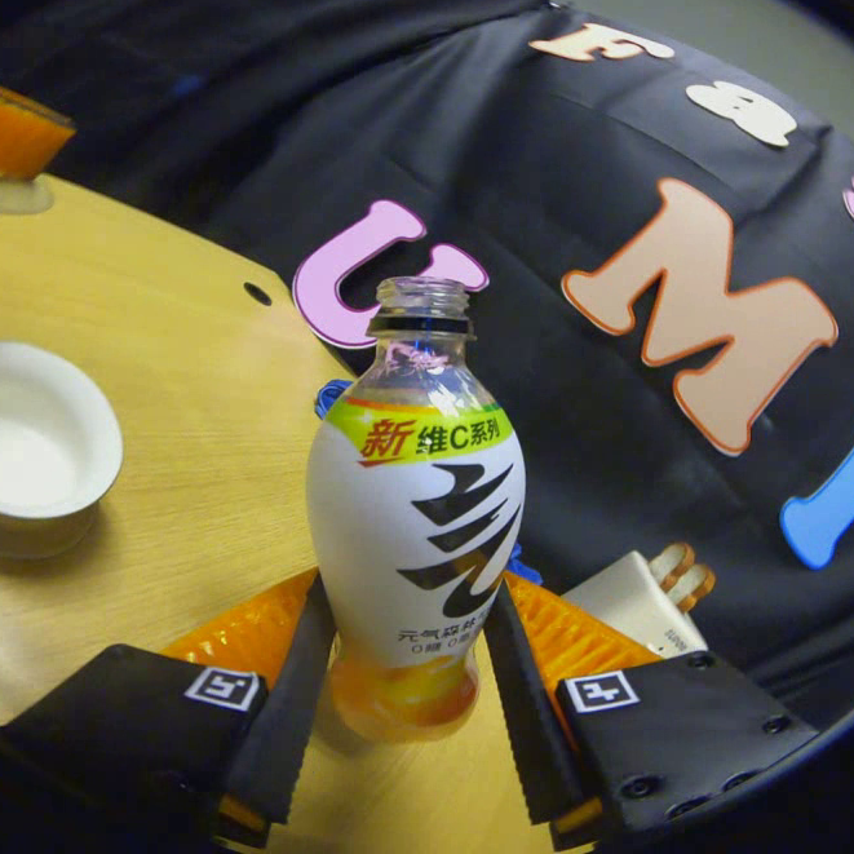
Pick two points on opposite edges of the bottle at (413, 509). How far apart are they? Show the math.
True size ≈ 5.4 cm
Edges: (308, 509), (521, 509)
Size in pixels = 521 - 308 = 213 px
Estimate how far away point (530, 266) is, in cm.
59.4
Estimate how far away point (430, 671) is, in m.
0.102
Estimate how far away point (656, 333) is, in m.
0.509
